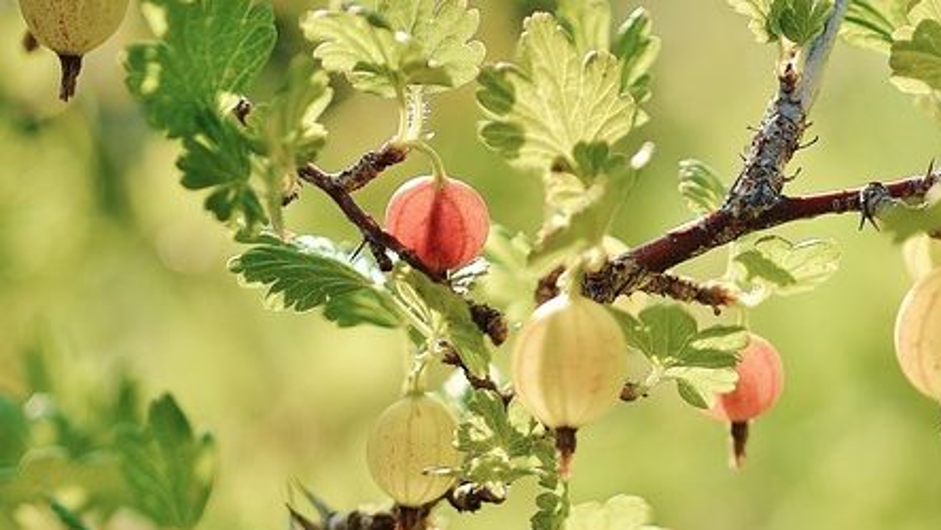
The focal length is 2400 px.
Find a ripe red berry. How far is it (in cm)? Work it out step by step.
Position in the image: (749, 393)
Endpoints: (732, 463), (768, 342)
Size in pixels = √((768 - 732)² + (463 - 342)²) = 126 px
Real size ≈ 1.9 cm
Depth = focal length × real size / size in pixels = 2400 × 1.9 / 126 = 36.2 cm
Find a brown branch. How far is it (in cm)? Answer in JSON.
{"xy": [734, 227], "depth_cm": 32.6}
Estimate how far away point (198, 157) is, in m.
0.317
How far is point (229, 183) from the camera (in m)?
0.320
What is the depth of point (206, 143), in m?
0.321
